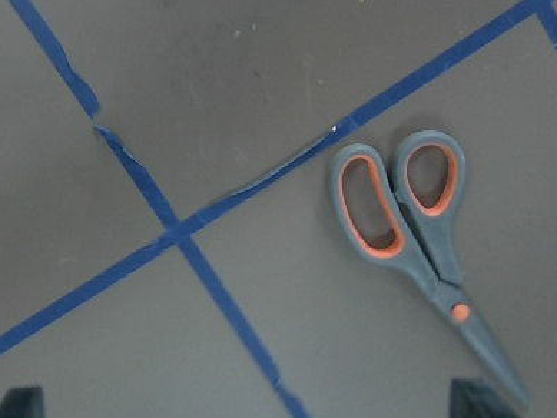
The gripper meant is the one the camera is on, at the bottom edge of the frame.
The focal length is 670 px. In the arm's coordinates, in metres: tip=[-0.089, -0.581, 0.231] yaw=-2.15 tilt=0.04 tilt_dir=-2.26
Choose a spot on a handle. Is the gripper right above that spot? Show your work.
Handle: at (434, 222)
Spot straight below the gripper: (201, 218)
Error right in the picture ≈ 0.133 m
Error up in the picture ≈ -0.005 m
Picture right, in the arm's axes = (cos(yaw), sin(yaw)) = (cos(-2.15), sin(-2.15)) = (-0.547, -0.837)
Picture up, in the arm's axes = (-sin(yaw), cos(yaw)) = (0.837, -0.547)
Move = error right × picture right + error up × picture up = 0.133 × (-0.547, -0.837) + (-0.005) × (0.837, -0.547) = (-0.077, -0.109) m
Target = tip + move = (-0.089, -0.581) + (-0.077, -0.109) = (-0.166, -0.690) m
Length of the move = √((-0.077)² + (-0.109)²) = 0.133 m
Lined up (within 0.02 m)? 0.133 ≥ 0.02, so no
